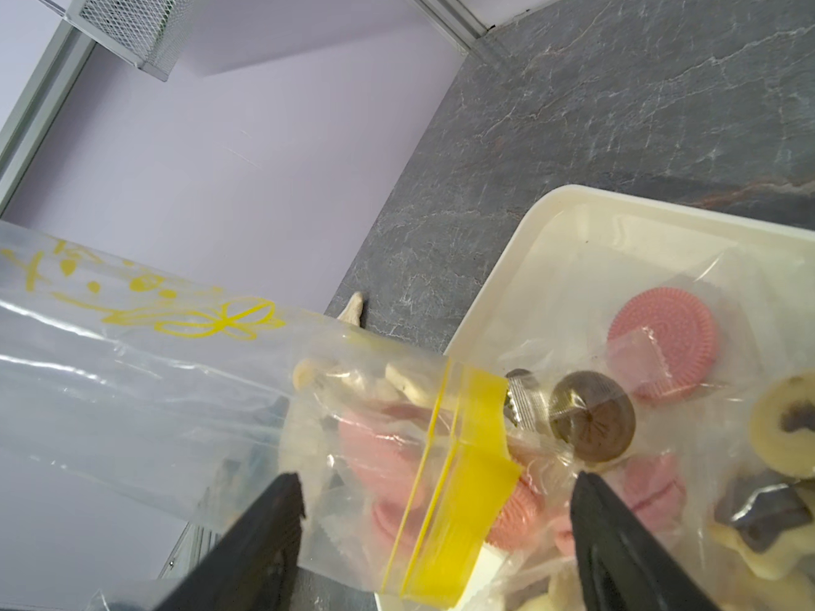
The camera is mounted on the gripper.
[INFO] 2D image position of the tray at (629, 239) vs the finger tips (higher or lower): Higher.
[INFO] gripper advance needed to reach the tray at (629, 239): 4.9 inches.
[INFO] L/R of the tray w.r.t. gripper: Right.
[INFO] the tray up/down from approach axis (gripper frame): 0.3 inches up.
